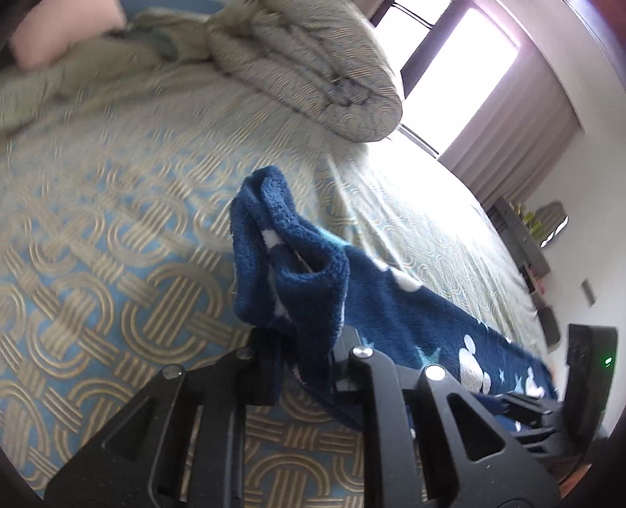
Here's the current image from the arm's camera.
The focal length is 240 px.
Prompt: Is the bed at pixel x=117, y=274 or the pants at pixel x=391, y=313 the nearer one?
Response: The bed is in front.

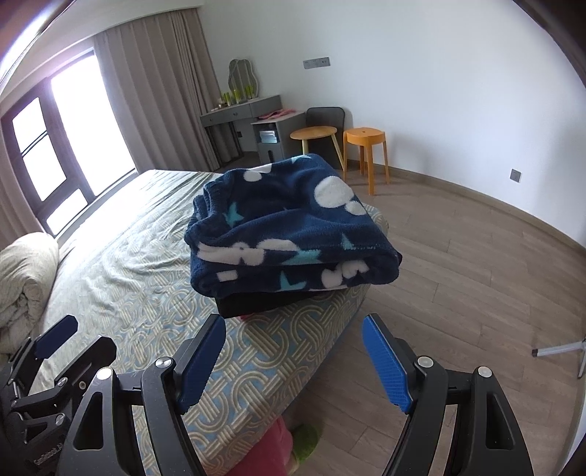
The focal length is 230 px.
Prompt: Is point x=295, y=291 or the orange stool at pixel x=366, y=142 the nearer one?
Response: Point x=295, y=291 is in front.

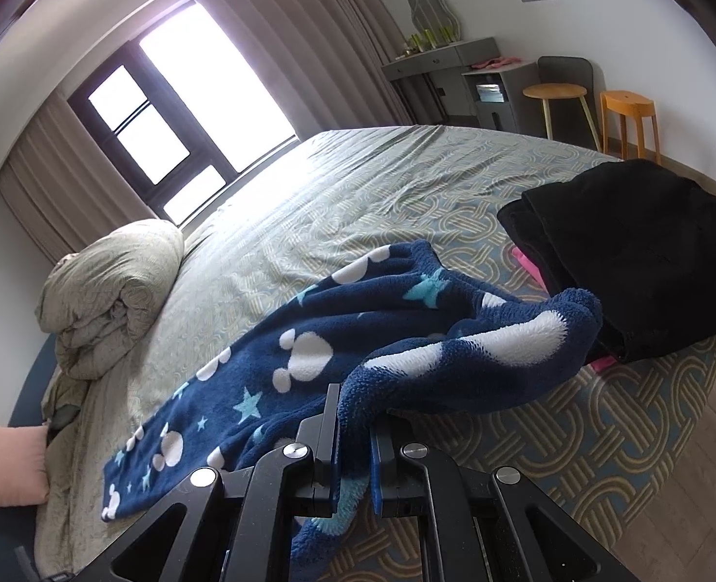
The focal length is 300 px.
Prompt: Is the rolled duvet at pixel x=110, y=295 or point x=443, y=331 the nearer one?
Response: Point x=443, y=331 is in front.

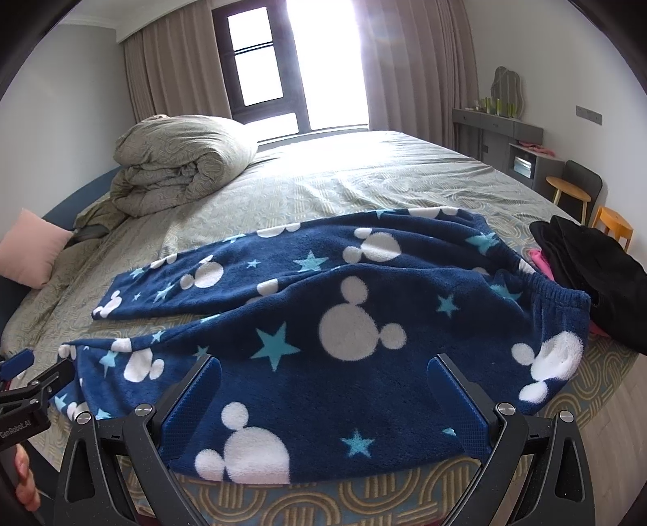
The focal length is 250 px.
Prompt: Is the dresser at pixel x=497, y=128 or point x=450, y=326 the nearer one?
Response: Point x=450, y=326 is in front.

